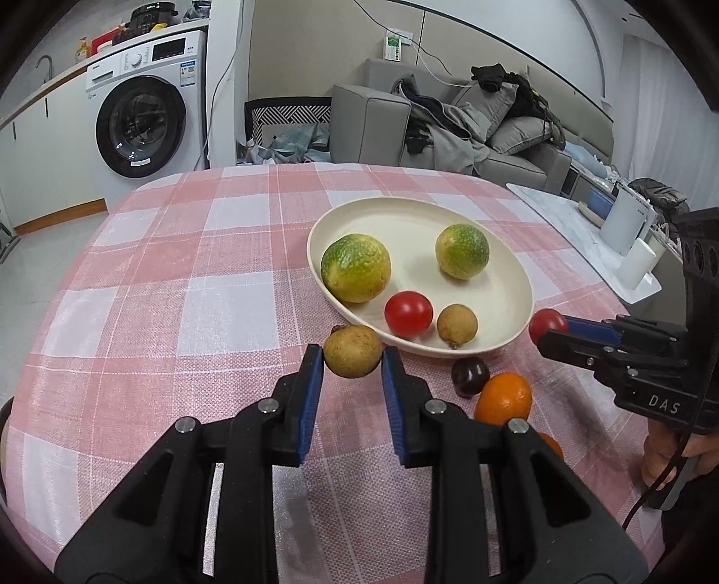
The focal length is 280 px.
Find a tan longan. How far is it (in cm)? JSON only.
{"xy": [352, 351], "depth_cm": 11.0}
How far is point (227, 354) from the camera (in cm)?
15.8
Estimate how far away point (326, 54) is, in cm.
121.1
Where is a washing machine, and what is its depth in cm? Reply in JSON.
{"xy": [143, 119], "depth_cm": 89.2}
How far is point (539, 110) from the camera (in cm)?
108.7
